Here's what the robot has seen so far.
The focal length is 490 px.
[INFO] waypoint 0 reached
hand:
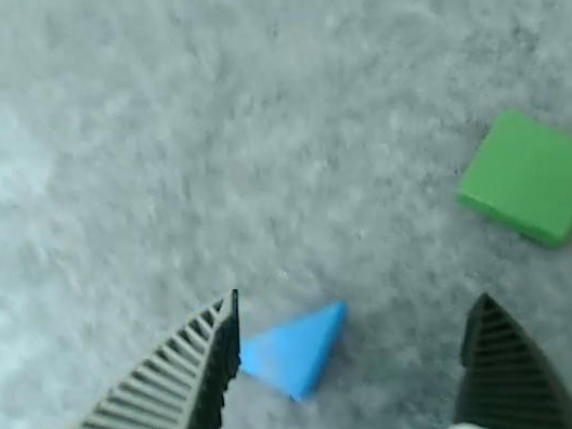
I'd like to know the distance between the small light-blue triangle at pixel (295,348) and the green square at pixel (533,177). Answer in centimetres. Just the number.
8.2
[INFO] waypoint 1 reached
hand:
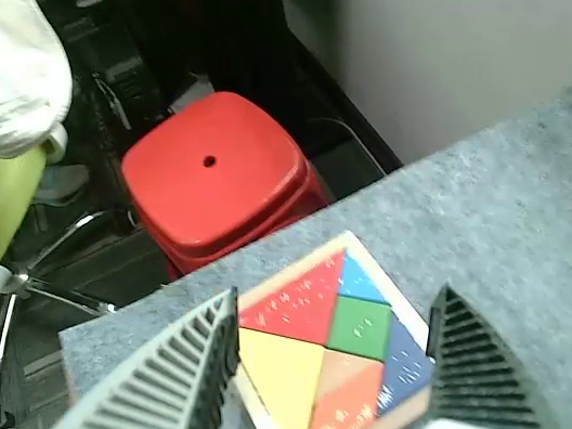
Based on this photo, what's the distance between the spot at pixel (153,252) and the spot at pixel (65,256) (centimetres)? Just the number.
21.5
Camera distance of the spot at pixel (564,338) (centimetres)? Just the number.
26.7
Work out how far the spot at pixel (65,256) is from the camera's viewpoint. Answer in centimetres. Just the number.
117.2
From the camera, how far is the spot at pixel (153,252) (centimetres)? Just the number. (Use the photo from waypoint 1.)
115.4
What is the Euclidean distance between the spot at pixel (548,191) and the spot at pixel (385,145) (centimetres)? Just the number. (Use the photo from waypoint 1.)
69.9
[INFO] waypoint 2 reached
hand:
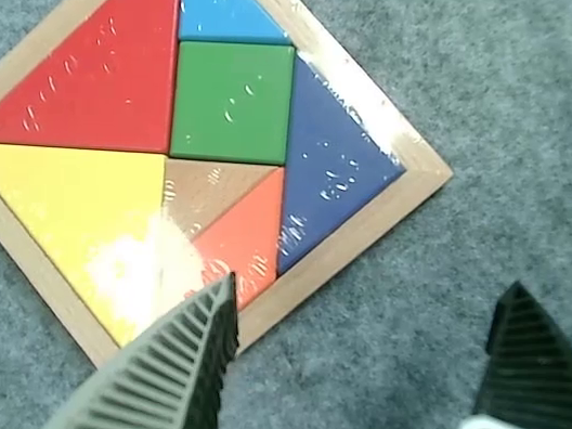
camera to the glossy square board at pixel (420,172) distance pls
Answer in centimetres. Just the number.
18.3
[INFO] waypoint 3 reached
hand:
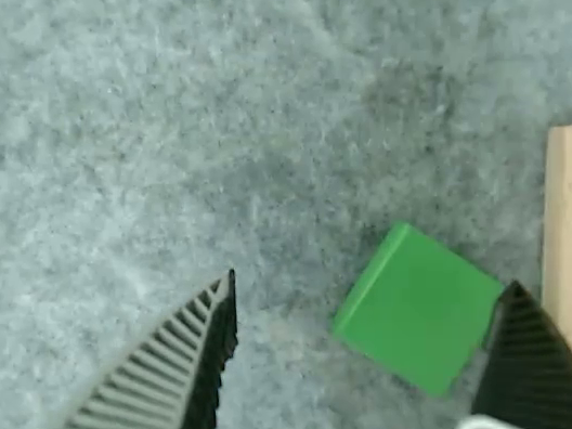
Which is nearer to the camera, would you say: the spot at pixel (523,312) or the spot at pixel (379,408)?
spot at pixel (523,312)
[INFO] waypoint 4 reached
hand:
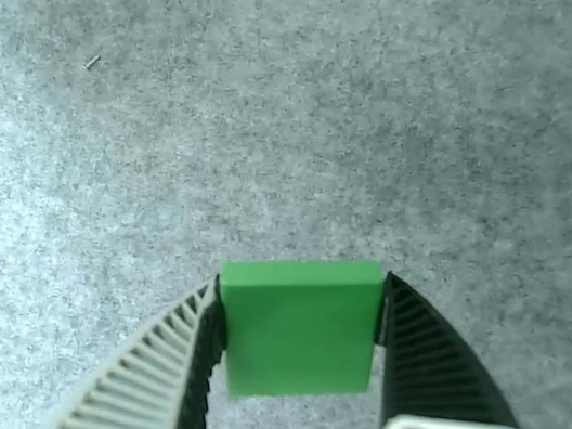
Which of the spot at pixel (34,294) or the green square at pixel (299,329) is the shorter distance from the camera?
green square at pixel (299,329)
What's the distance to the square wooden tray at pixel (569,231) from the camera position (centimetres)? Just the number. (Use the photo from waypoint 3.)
12.0
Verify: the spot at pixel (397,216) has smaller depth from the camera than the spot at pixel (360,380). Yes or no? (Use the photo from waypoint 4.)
no
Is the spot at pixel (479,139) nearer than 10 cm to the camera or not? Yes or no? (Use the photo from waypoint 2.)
no
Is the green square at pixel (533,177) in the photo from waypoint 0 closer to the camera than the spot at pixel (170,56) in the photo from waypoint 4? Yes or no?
yes
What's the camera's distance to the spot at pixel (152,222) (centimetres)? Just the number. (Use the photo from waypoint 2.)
19.2
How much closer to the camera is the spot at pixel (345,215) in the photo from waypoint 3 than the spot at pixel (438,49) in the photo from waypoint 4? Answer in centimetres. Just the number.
9.7
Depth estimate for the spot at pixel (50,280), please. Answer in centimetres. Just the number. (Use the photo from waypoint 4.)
24.3
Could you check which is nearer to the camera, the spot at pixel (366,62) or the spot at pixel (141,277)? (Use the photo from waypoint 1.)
spot at pixel (366,62)
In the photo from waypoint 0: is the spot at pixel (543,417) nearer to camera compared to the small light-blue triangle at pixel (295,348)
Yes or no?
yes
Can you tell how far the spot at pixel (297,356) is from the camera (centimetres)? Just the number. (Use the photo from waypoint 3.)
12.9
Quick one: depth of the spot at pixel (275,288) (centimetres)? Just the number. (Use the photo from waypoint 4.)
11.5
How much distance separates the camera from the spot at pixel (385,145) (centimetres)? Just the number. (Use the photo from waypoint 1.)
98.4
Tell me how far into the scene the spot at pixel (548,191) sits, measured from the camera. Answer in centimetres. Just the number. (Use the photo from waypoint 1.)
29.7
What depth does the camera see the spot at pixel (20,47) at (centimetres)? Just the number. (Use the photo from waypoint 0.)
19.5
